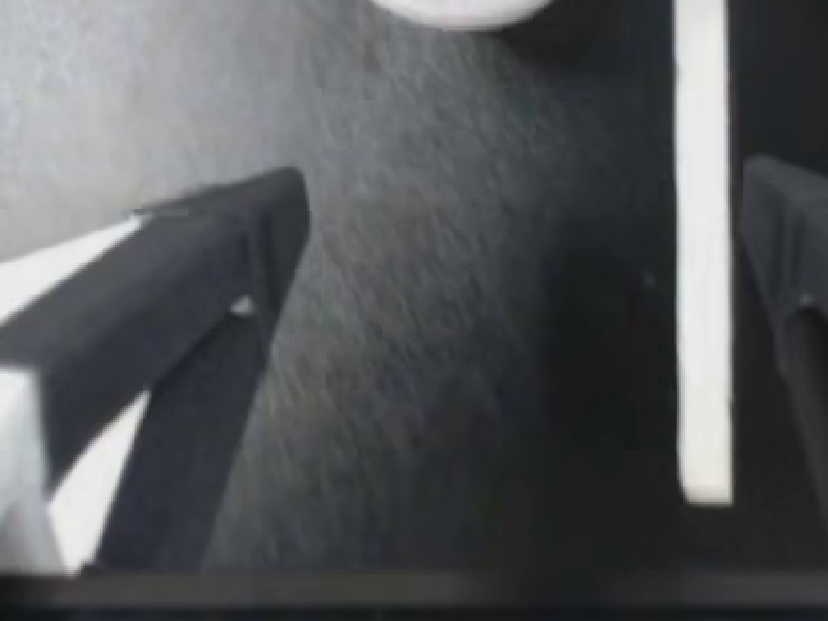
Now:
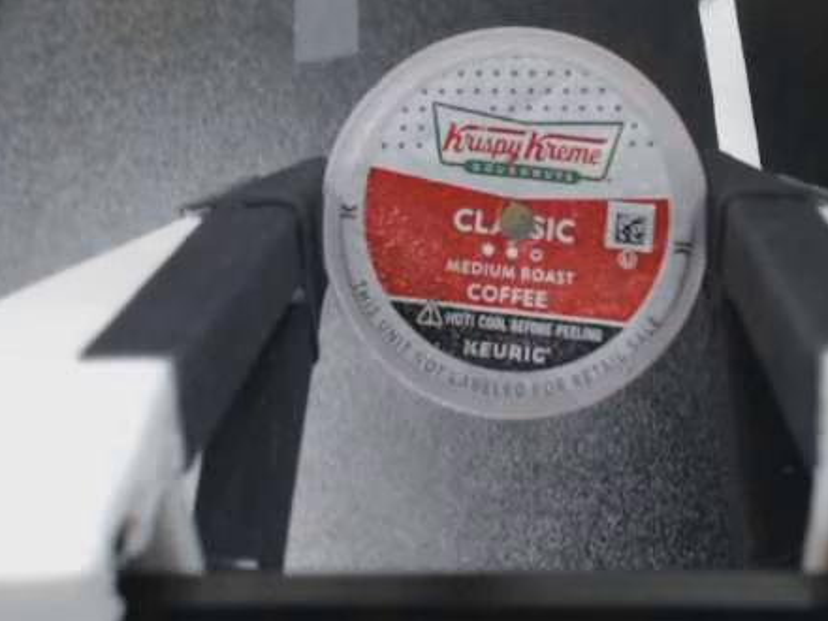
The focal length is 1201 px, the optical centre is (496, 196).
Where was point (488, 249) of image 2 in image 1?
moved
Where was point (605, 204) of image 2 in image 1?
moved
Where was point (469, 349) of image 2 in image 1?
moved
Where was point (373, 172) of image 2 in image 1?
moved
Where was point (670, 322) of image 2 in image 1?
moved
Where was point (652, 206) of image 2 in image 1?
moved
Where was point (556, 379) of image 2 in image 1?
moved
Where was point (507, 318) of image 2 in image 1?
moved
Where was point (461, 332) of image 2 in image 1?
moved
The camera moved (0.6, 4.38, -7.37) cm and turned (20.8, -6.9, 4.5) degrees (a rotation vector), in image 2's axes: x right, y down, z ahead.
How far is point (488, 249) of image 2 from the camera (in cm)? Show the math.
In image 1: it moved, so can't triangulate
Depth ~ 11.7 cm
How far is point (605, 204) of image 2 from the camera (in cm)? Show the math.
In image 1: it moved, so can't triangulate
Depth ~ 11.7 cm
